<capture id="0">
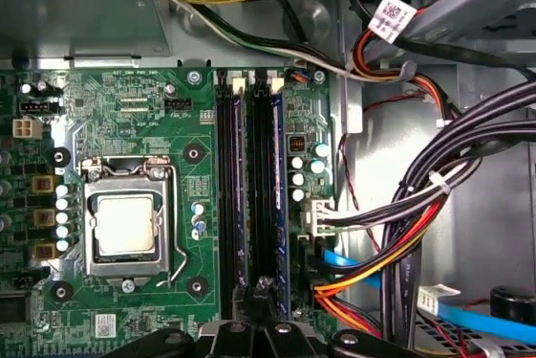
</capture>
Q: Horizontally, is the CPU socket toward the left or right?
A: Left.
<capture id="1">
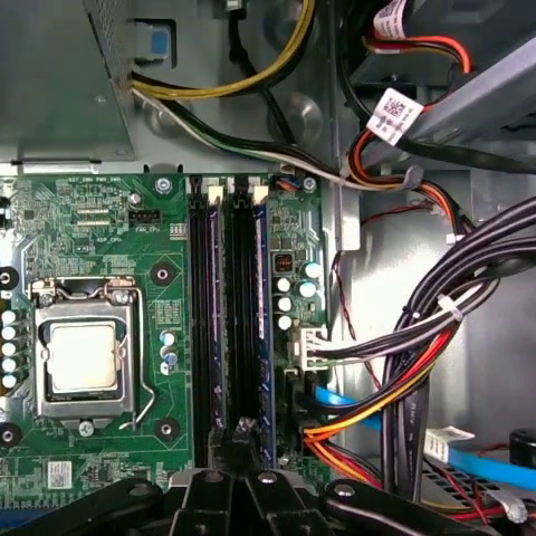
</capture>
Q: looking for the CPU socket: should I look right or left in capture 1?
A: Left.
